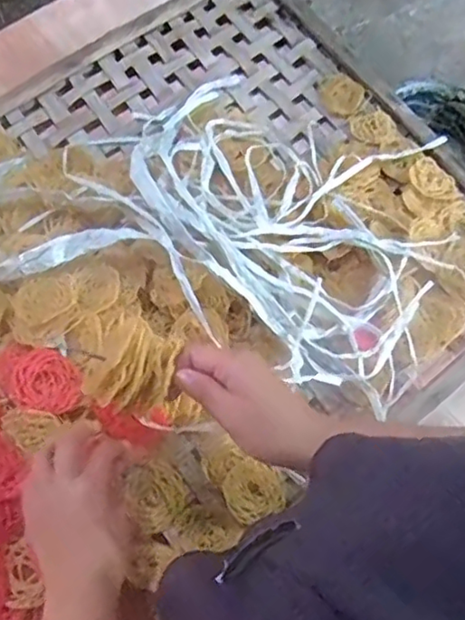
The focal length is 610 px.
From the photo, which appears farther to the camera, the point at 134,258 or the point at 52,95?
the point at 52,95

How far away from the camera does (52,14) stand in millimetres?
803

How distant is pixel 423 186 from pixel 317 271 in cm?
17.6

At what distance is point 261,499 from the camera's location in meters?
0.577

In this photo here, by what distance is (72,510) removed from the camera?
479mm

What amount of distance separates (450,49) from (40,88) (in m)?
1.361

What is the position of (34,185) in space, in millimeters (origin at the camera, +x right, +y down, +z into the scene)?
(-228, -144, 701)

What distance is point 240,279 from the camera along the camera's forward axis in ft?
1.958

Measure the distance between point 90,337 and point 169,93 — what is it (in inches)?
13.59

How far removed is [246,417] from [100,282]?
255 millimetres

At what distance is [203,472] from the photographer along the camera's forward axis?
0.593 metres

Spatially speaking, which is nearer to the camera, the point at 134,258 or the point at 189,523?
the point at 189,523

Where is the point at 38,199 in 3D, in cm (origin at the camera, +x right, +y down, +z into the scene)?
(-21.5, -12.2, 67.5)

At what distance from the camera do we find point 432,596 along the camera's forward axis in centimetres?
21.2

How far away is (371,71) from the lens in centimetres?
174.4

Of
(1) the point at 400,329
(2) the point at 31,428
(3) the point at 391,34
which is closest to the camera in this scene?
(2) the point at 31,428

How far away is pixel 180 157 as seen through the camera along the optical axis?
0.734 meters

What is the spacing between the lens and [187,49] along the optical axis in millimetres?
790

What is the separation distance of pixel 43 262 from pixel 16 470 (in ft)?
0.673

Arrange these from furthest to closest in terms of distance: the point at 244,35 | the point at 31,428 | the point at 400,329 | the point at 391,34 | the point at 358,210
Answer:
the point at 391,34, the point at 244,35, the point at 358,210, the point at 400,329, the point at 31,428

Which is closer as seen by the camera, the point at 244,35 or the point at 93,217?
the point at 93,217

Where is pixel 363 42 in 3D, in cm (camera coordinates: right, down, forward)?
(36.6, -74.9, 173.7)

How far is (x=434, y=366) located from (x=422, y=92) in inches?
42.41
